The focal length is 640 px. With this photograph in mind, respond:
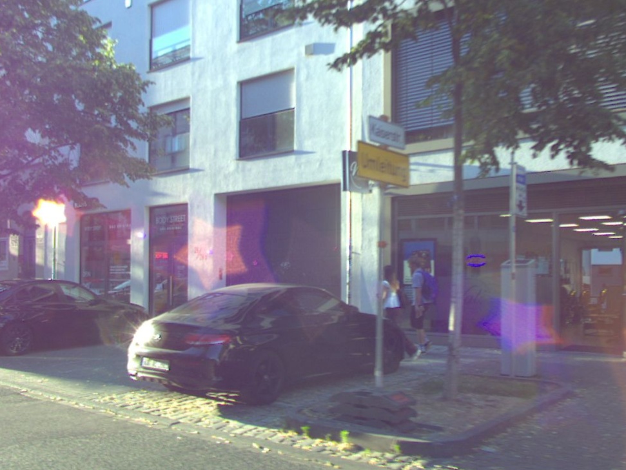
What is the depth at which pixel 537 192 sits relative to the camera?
1217 centimetres

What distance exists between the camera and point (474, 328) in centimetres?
1367

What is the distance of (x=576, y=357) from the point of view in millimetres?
11225

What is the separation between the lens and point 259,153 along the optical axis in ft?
53.1

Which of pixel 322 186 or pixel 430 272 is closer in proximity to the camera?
pixel 430 272

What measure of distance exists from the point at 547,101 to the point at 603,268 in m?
24.8

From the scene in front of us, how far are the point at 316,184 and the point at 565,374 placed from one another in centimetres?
724

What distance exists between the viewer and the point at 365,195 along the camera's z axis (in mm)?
13856

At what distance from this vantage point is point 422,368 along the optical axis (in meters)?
10.3

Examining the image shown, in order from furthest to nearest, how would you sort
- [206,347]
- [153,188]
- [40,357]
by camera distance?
[153,188] > [40,357] > [206,347]

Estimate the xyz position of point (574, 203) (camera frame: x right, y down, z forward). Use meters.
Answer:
(4.68, -0.54, 11.88)

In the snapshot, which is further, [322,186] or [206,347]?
[322,186]

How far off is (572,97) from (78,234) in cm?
1758

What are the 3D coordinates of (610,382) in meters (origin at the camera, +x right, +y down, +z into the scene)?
(4.04, 1.96, 8.94)

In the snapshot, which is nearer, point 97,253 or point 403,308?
point 403,308

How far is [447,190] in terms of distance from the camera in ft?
41.6

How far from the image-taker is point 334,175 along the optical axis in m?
14.6

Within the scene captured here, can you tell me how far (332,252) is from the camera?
595 inches

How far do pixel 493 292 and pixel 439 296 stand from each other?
149 centimetres

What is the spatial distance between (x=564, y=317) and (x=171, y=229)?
35.5ft

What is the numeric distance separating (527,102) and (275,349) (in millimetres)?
4026

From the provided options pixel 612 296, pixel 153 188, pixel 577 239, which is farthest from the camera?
pixel 577 239

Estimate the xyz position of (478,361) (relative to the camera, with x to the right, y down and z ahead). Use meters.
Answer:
(2.79, 2.09, 10.96)
